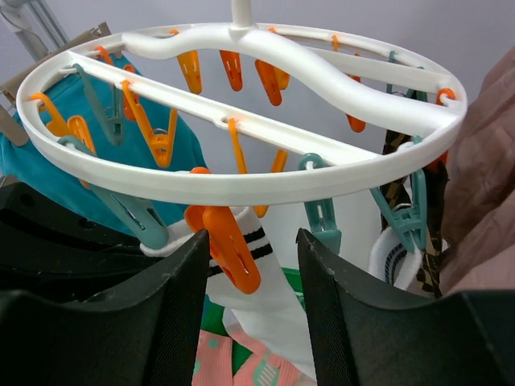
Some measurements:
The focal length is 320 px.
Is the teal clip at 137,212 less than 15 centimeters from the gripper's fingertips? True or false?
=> True
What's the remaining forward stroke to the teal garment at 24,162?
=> 17.7 centimeters
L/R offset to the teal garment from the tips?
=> Left by 26.1 centimeters
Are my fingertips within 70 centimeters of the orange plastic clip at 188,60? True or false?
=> True
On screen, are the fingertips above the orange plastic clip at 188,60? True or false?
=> False
